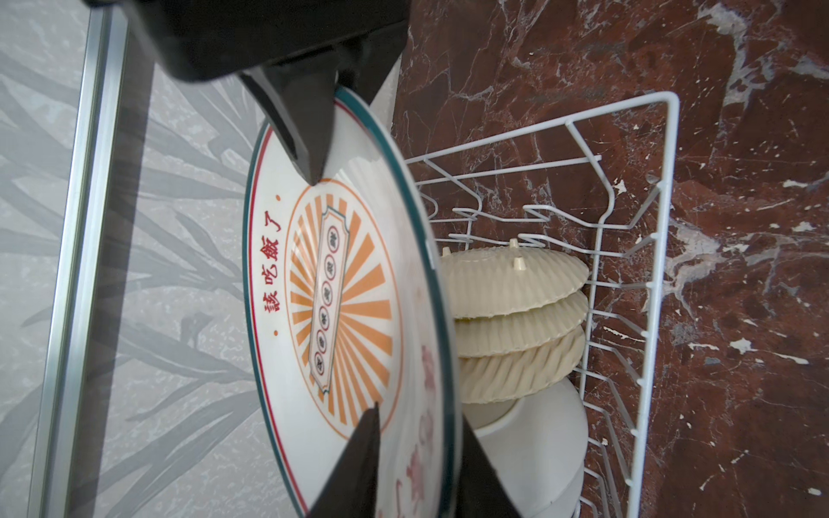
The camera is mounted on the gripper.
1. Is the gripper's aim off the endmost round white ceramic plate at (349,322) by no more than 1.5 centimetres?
No
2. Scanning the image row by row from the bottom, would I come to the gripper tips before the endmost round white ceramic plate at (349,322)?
Yes
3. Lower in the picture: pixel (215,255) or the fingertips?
The fingertips
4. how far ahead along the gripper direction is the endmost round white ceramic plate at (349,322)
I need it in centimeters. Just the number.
5.1
